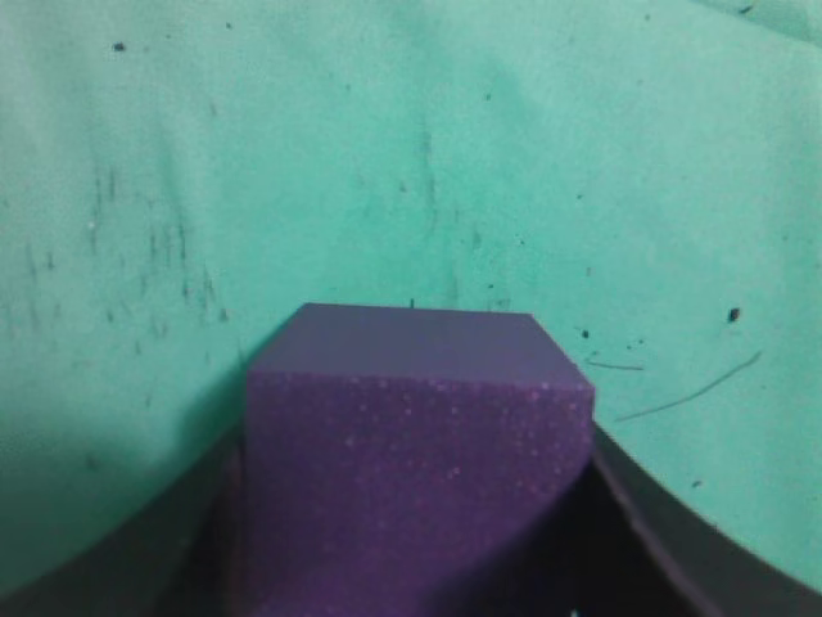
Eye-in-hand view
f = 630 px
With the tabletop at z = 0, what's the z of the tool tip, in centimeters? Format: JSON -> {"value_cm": 3.5}
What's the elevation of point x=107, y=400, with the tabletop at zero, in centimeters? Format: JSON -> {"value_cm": 0.0}
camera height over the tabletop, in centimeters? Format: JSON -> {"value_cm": 15.1}
